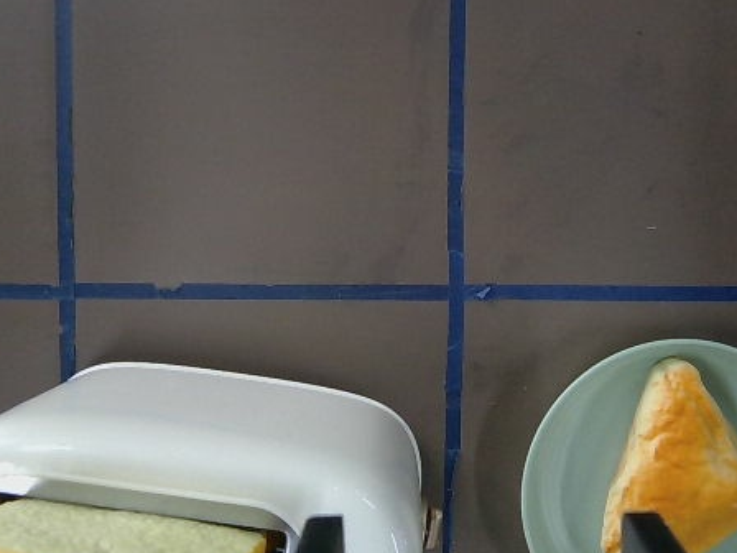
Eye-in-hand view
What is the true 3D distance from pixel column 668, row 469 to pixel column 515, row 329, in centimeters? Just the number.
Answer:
12.4
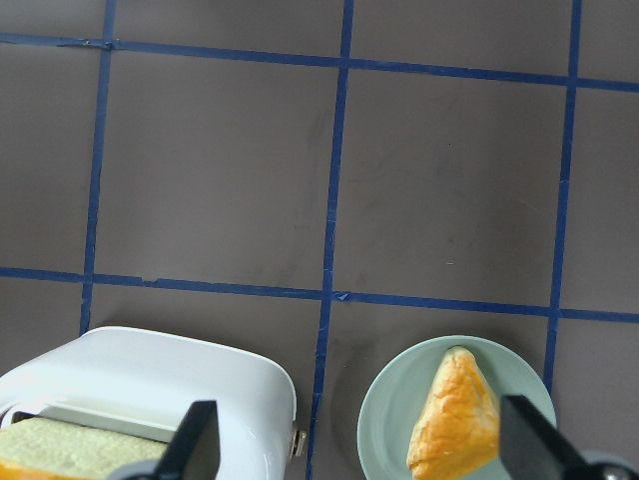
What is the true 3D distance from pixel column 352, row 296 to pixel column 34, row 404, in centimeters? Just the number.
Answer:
28.6
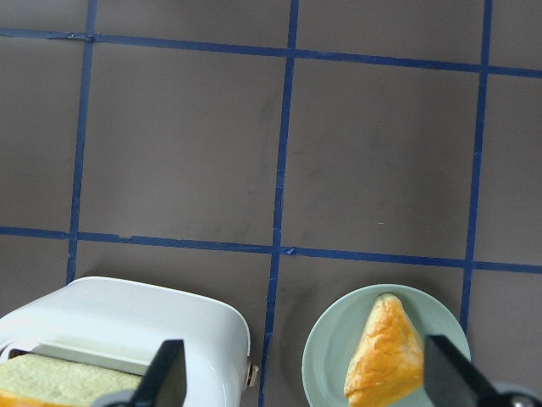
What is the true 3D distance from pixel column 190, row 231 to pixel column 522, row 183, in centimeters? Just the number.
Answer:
41.2
